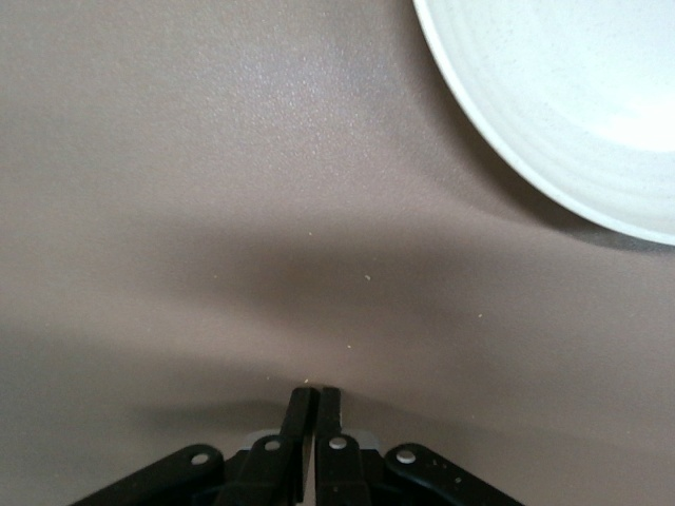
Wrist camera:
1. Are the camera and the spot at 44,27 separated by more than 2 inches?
yes
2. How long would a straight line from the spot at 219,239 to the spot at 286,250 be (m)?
The distance is about 0.024 metres.
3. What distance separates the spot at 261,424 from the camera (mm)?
That's 158 millimetres.
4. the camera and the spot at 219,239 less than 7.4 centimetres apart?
no
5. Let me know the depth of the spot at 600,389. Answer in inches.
Around 6.1 inches.
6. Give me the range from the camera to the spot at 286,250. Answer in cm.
Estimated at 14.5 centimetres.
